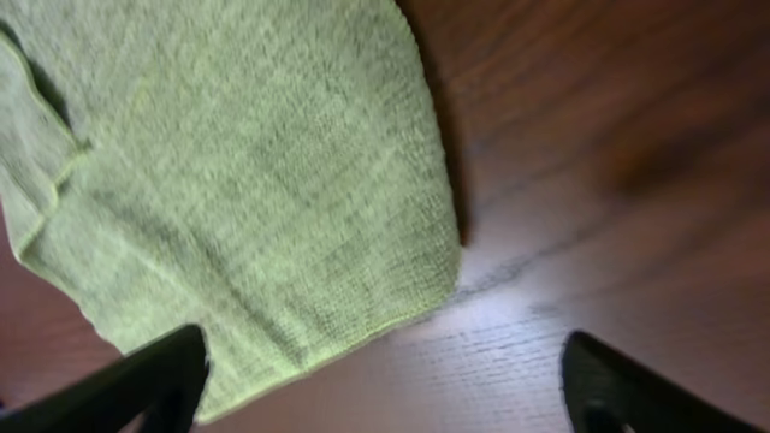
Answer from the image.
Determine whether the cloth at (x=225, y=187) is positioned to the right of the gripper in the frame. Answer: no
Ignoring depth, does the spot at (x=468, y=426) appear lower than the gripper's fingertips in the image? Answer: Yes.
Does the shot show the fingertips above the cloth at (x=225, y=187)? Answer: No.
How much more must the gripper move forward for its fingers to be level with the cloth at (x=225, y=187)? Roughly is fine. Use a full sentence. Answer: Along the gripper's pointing direction, the cloth at (x=225, y=187) lies ahead of the fingertips by 4in.
